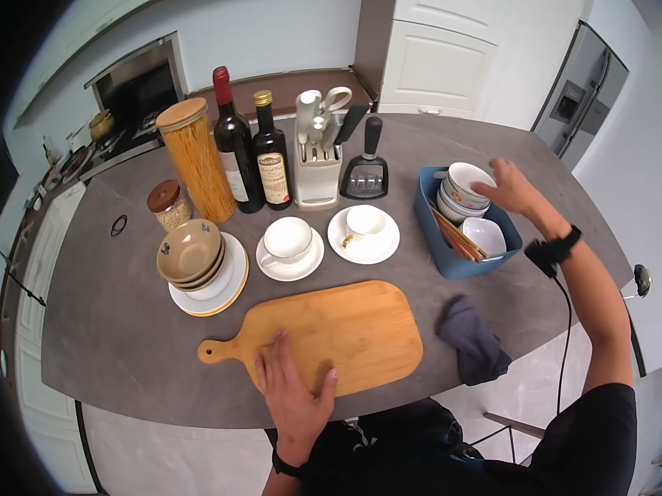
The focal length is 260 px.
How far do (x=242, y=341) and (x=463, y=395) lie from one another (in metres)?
1.37

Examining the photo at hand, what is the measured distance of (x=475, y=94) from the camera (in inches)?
42.70

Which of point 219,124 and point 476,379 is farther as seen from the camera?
point 219,124

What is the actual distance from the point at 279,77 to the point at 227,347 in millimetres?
1637

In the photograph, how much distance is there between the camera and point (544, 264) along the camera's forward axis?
30.7 centimetres

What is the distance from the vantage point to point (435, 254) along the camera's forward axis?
19.01 inches

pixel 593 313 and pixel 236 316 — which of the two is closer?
pixel 593 313

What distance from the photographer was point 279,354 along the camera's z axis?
340 mm

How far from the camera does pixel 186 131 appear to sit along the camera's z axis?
0.36m

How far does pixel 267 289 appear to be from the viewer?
466mm

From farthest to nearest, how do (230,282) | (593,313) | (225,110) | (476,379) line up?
(230,282), (225,110), (476,379), (593,313)

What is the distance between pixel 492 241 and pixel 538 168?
2.021ft

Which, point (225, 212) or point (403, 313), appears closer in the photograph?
point (403, 313)

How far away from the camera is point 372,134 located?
1.494 ft

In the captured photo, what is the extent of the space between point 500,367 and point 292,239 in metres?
0.44

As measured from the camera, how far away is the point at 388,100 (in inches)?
44.31

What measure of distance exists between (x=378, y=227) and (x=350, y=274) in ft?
0.34

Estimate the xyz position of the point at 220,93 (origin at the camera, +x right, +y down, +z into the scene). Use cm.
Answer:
(-19.6, -25.4, 34.1)

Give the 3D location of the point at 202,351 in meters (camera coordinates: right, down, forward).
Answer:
(-0.232, 0.178, 0.382)

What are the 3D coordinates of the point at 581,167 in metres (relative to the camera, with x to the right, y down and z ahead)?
(2.299, -0.793, 1.420)

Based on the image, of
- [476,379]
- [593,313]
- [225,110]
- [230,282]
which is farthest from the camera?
[230,282]

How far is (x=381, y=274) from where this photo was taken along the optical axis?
475 mm

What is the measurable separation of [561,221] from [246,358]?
1.757ft
